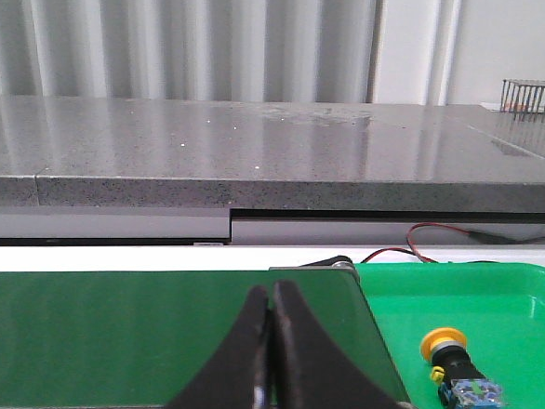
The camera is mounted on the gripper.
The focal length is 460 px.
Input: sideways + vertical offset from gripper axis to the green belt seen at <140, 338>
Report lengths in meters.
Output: 0.090 m left, then 0.133 m down
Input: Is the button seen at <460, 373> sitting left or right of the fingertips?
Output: right
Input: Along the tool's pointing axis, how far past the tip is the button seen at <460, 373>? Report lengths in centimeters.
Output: 17.8 cm
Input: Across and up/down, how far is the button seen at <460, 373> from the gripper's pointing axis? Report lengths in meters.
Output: 0.140 m right, then 0.175 m down
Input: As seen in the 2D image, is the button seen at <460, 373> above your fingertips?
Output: no
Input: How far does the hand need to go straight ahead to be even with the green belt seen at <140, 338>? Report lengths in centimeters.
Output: 16.2 cm
